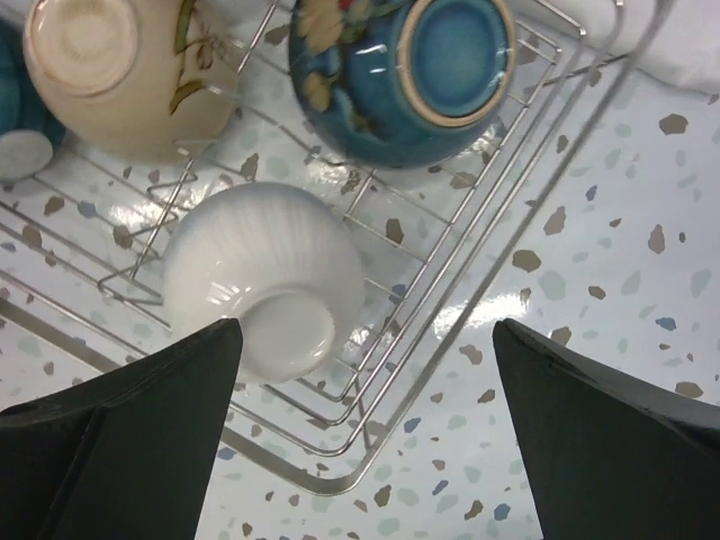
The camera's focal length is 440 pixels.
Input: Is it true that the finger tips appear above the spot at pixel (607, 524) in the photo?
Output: Yes
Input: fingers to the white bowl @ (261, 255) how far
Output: Approx. 8.4 centimeters
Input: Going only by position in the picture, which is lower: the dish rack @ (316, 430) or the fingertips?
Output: The dish rack @ (316, 430)
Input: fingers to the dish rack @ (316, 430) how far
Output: Approx. 22.7 centimeters
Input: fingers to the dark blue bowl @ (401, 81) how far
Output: Approx. 11.0 centimeters
